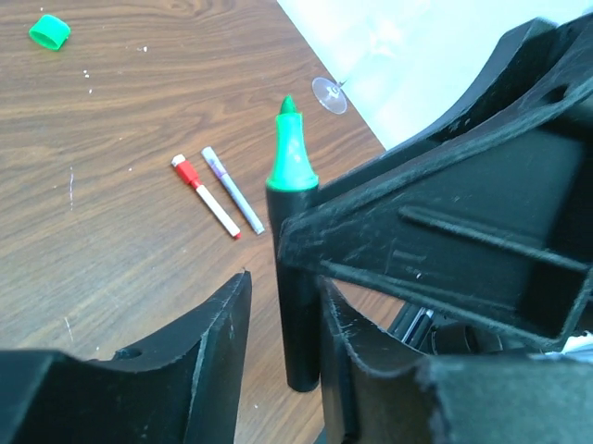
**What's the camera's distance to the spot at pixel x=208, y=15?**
21.8 inches

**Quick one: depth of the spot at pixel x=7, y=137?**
12.3 inches

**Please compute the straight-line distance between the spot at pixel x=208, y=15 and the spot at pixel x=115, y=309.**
18.4 inches

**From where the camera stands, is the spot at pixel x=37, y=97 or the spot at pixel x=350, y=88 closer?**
the spot at pixel x=37, y=97

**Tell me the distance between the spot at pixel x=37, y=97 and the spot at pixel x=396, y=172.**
15.1 inches

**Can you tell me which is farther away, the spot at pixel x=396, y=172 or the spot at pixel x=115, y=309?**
the spot at pixel x=115, y=309

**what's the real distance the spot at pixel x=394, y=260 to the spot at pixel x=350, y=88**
28.3 inches

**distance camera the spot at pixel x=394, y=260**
4.2 inches

